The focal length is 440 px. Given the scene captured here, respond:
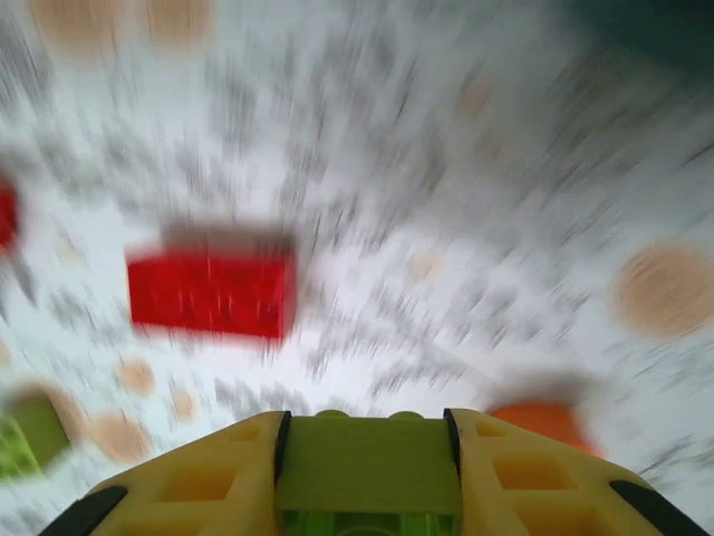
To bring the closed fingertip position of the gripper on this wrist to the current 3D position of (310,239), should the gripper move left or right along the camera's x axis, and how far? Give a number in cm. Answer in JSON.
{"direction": "left", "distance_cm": 2.2}

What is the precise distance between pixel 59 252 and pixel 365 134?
0.149m

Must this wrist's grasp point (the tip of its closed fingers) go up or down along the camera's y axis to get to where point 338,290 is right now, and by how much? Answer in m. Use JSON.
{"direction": "up", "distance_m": 0.026}

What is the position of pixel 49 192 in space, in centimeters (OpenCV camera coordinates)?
(-13.8, -3.3, 19.1)

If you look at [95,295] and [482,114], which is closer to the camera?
[482,114]

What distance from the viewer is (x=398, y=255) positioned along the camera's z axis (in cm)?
17.9

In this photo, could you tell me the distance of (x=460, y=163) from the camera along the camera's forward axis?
168 millimetres

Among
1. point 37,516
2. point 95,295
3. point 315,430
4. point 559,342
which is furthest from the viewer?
point 37,516

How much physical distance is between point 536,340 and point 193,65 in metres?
0.178

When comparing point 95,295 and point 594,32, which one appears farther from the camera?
point 95,295

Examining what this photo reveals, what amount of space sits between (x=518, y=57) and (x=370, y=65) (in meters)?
0.054

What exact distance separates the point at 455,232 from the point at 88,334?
176 millimetres

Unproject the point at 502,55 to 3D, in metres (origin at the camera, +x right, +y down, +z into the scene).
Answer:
(0.052, -0.077, 0.157)

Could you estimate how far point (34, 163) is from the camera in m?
0.189

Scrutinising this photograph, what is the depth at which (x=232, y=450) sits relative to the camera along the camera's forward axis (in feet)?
0.239

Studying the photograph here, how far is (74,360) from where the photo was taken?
8.27 inches

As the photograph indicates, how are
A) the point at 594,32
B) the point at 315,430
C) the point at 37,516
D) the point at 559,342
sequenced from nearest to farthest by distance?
the point at 315,430
the point at 594,32
the point at 559,342
the point at 37,516

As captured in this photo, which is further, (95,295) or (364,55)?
(95,295)

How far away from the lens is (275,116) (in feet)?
0.564

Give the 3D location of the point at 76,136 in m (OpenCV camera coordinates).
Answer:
(-0.121, -0.056, 0.184)

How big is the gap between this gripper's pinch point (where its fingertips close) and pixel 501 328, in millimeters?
106

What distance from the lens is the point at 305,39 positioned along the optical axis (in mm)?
164

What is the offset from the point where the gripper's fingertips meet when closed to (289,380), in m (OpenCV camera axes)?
(-0.033, 0.016, 0.105)

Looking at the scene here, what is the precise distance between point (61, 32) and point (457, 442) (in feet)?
0.690

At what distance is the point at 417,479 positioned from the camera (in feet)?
0.248

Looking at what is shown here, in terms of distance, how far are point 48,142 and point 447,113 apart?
0.169 metres

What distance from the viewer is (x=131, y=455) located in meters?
0.219
